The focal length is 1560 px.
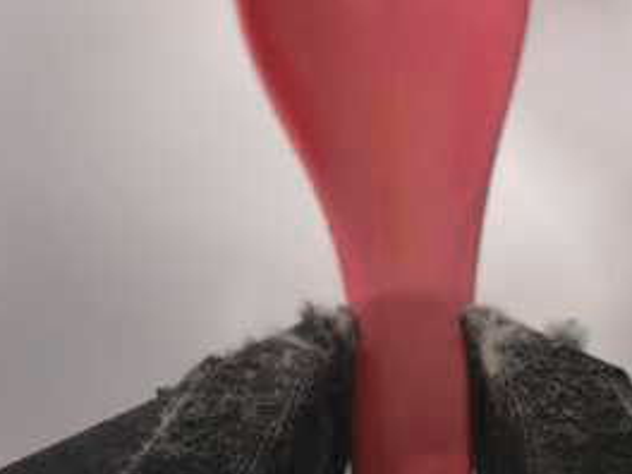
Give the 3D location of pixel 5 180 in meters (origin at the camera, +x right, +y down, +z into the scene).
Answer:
(-0.041, -0.007, 0.211)

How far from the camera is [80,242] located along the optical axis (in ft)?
0.702

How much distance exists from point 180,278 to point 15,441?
0.110 feet

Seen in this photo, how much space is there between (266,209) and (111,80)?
28mm

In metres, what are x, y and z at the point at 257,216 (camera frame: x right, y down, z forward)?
(-0.008, -0.003, 0.221)

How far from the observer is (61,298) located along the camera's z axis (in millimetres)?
210

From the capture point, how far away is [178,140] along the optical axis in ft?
0.722

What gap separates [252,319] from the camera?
21.7cm

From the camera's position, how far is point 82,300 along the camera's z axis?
21.1 cm

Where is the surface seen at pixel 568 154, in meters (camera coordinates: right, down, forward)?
(0.034, -0.011, 0.210)

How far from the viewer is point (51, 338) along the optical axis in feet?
0.679

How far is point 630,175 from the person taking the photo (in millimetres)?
205

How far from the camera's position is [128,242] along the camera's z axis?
21.6 cm

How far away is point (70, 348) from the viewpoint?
0.680 ft
